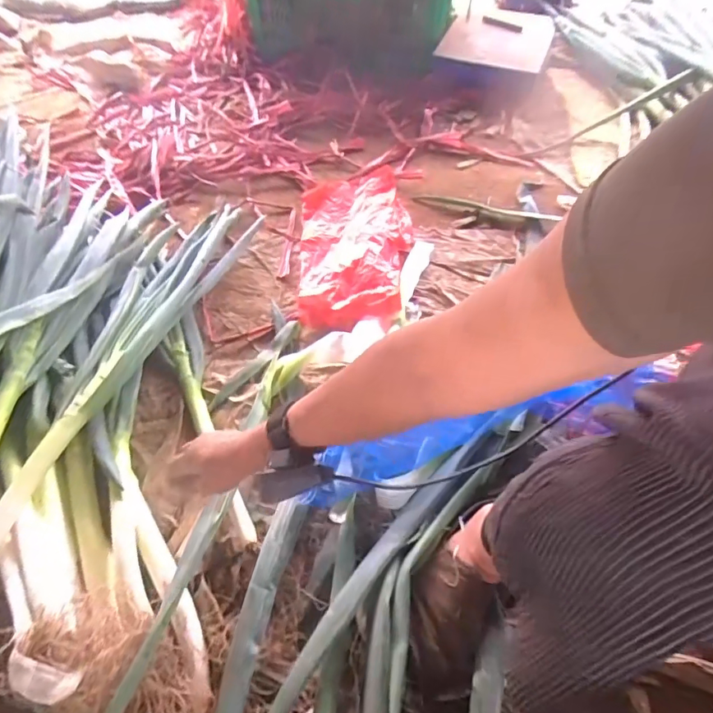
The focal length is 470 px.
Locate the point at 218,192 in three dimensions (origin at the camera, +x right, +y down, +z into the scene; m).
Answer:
(-0.314, -0.373, 1.066)

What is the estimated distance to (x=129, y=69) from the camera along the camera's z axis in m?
1.302

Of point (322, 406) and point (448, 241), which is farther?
point (448, 241)

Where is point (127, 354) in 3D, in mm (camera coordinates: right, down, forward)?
(-336, -3, 678)

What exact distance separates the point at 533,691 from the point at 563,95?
4.389ft

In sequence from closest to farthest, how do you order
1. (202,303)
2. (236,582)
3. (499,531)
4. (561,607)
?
(561,607) < (499,531) < (236,582) < (202,303)

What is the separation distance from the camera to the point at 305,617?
54.8 centimetres

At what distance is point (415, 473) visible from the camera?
61.2 cm

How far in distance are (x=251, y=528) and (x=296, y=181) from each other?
2.567 ft

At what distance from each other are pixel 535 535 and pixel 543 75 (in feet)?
4.360

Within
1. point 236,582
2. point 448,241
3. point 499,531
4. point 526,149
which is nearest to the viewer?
point 499,531

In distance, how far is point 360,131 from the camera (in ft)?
4.089

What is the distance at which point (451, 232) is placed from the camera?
0.981 meters

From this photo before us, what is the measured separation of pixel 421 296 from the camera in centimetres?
88.2

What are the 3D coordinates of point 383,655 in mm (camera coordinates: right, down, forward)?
(28, 314, 488)

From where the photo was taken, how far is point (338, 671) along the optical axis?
0.496 m

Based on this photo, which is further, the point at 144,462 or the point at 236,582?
the point at 144,462

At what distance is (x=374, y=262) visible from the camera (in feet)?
2.870

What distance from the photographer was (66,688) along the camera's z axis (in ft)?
1.330

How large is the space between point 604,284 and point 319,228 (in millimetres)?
814

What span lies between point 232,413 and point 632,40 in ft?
4.659

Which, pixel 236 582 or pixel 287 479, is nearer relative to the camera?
pixel 287 479

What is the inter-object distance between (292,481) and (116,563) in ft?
0.907
